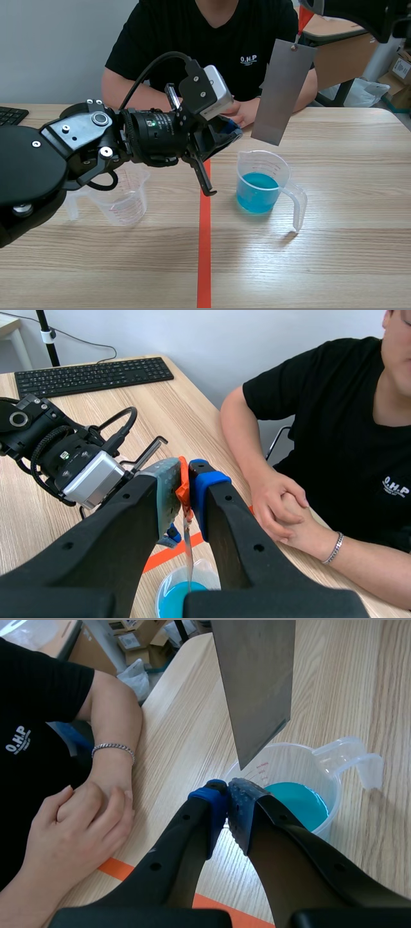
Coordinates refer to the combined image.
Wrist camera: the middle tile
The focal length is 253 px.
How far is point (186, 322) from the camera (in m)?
0.802
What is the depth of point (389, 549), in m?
0.445
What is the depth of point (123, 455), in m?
0.562
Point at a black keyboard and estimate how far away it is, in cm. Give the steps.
Location: (90, 374)
Opposite edges: (16, 387), (169, 369)
Span in the image = sqrt((169 - 16)^2 + (387 - 369)^2) = 154 px
True span: about 41.5 cm
Distance from the camera = focal length * true span / span in the image = 253 * 41.5 / 154 = 68.2 cm
